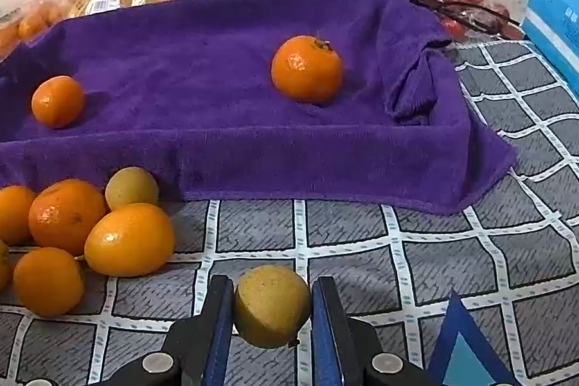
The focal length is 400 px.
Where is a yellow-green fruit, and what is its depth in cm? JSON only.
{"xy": [272, 307], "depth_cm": 10.2}
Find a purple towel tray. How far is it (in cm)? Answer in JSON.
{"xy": [201, 156], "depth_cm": 18.7}
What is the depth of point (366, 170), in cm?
18.1
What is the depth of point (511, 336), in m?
0.130
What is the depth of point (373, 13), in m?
0.299
